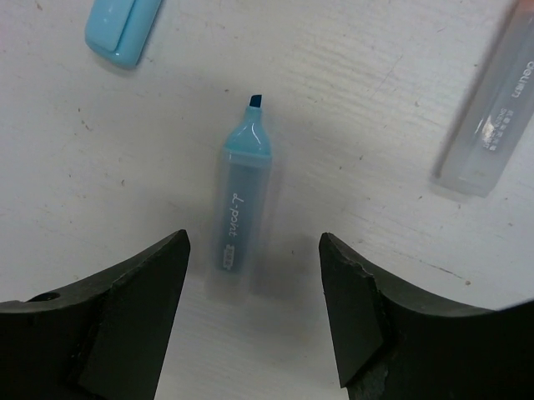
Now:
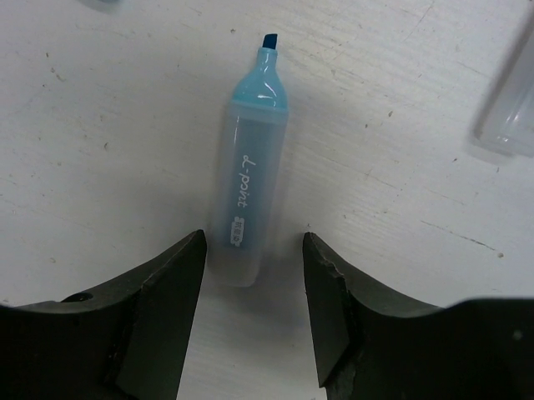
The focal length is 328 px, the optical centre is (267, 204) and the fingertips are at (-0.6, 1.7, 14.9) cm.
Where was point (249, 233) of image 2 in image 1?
[238, 259]
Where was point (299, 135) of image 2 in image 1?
[282, 175]
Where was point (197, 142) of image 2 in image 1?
[197, 181]
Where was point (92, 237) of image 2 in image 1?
[109, 257]
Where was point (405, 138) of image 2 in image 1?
[375, 178]
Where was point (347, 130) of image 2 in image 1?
[324, 171]
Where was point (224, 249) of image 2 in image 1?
[217, 271]
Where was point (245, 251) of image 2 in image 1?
[235, 273]
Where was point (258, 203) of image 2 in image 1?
[246, 233]
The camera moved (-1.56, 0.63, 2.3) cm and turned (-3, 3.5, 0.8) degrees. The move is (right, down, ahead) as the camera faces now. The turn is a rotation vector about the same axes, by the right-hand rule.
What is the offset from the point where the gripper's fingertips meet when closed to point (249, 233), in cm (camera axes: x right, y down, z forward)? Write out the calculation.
Same point in image 1: (238, 259)
Lens distortion: small
With the camera's turn undone = (238, 259) rotated by (3, -3.5, -0.8) degrees = (219, 242)
Disparity in x = 219 − 249 = -30 px
Pixels from centre = 219 − 267 = -48 px
Depth = (focal length × move right − pixels from centre × move ahead) ÷ disparity = (328 × (-1.56) − (-48) × 2.3) ÷ (-30) = (-511.68 − (-110.4)) ÷ (-30) = -401.28 ÷ (-30) = 13.4 cm
Right of the camera = (x − centre x) × depth ÷ focal length = (249 − 267) × 13.4 ÷ 328 = -0.7 cm
Down from the camera = (y − centre y) × depth ÷ focal length = (233 − 204) × 13.4 ÷ 328 = 1.2 cm
Offset = (right, down, depth) − fingertips = (-0.7, 1.2, 13.4) − (-0.6, 1.7, 14.9) = (-0.1, -0.5, -1.5) cm
Is that point where the fingertips would close? maybe
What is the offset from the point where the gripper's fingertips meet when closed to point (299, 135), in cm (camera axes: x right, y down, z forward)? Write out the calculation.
Same point in image 1: (282, 175)
Lens distortion: small
With the camera's turn undone = (282, 175) rotated by (3, -3.5, -0.8) degrees = (261, 158)
Disparity in x = 261 − 299 = -38 px
Pixels from centre = 261 − 267 = -6 px
Depth = (focal length × move right − pixels from centre × move ahead) ÷ disparity = (328 × (-1.56) − (-6) × 2.3) ÷ (-38) = (-511.68 − (-13.8)) ÷ (-38) = -497.88 ÷ (-38) = 13.1 cm
Right of the camera = (x − centre x) × depth ÷ focal length = (299 − 267) × 13.1 ÷ 328 = 1.3 cm
Down from the camera = (y − centre y) × depth ÷ focal length = (135 − 204) × 13.1 ÷ 328 = -2.8 cm
Offset = (right, down, depth) − fingertips = (1.3, -2.8, 13.1) − (-0.6, 1.7, 14.9) = (1.9, -4.5, -1.8) cm
Is that point where the fingertips would close? no
